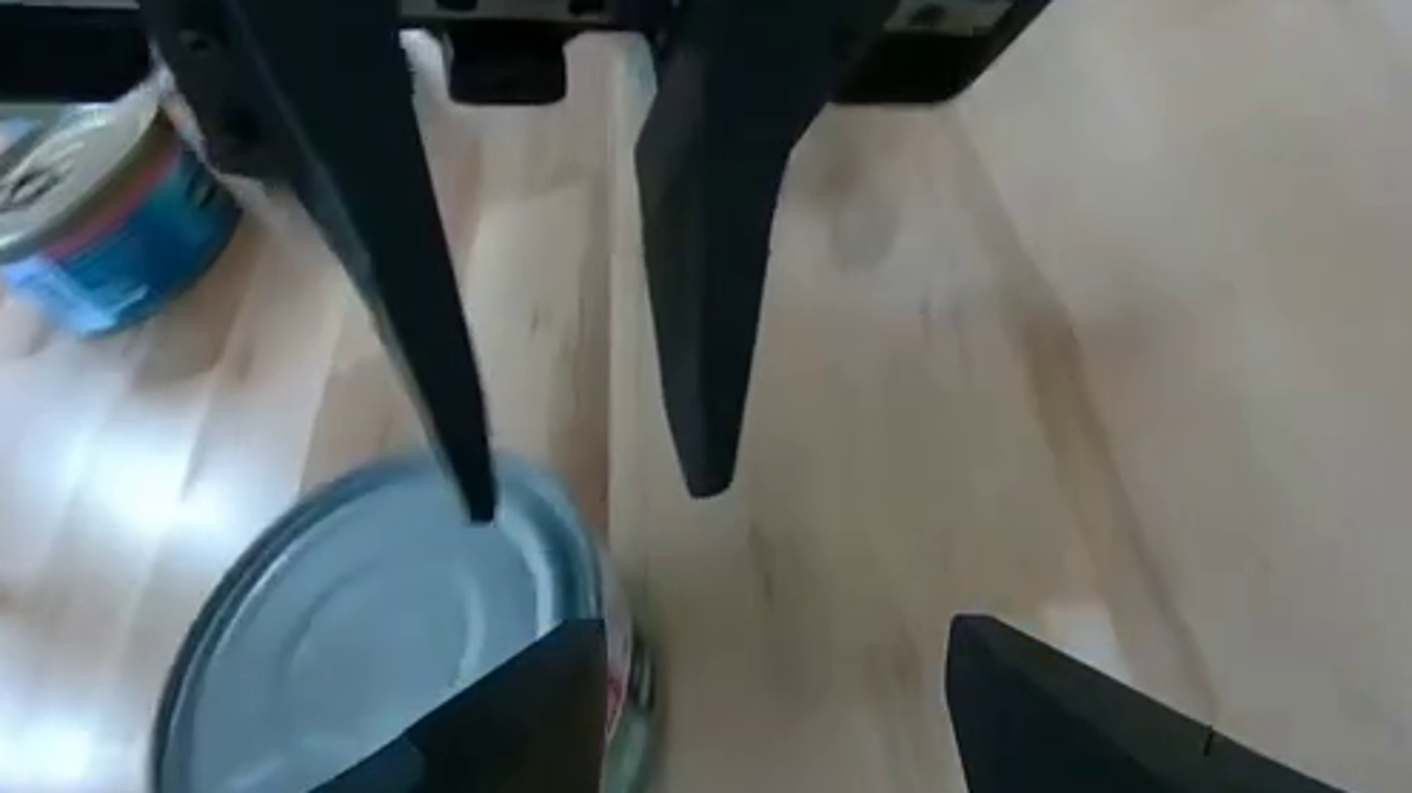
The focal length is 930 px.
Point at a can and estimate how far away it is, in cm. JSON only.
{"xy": [92, 212], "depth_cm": 28.8}
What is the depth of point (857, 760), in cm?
15.2
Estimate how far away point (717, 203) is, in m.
0.13
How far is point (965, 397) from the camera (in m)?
0.18
